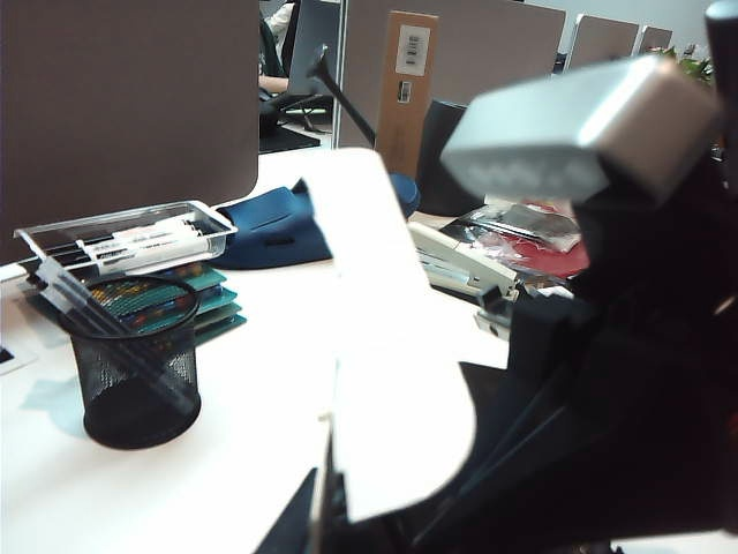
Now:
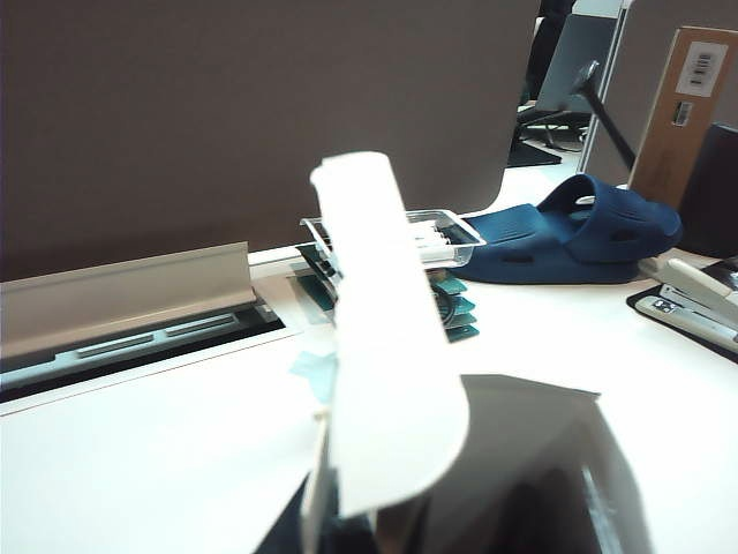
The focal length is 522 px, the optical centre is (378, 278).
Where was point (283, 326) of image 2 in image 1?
[10, 356]
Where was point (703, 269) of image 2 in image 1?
[441, 228]
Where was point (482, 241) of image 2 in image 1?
[234, 228]
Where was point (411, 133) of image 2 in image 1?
[143, 122]
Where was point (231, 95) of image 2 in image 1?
out of view
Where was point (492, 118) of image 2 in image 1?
[234, 103]
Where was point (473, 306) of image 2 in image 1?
[235, 295]
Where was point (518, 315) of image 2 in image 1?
[285, 296]
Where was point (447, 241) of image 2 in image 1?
[199, 233]
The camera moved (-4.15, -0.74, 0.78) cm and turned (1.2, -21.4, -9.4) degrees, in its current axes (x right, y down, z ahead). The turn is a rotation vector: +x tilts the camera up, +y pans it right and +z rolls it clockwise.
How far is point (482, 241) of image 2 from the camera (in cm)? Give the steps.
Match in image 1: (234, 228)
Lens distortion: small
Corrected for the turn = (234, 228) rotated by (-1.2, 21.4, 9.4) degrees = (441, 234)
Disparity in x = 441 − 482 = -41 px
Pixels from centre = 441 − 378 = 63 px
Depth = (focal length × move right − pixels from centre × move ahead) / disparity = (522 × (-4.15) − 63 × 0.78) / (-41) = (-2166.3 − 49.14) / (-41) = -2215.44 / (-41) = 54.0 cm
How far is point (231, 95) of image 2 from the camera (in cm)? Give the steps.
Match in image 1: out of view, so can't triangulate
Depth by eye ≈ 52.1 cm
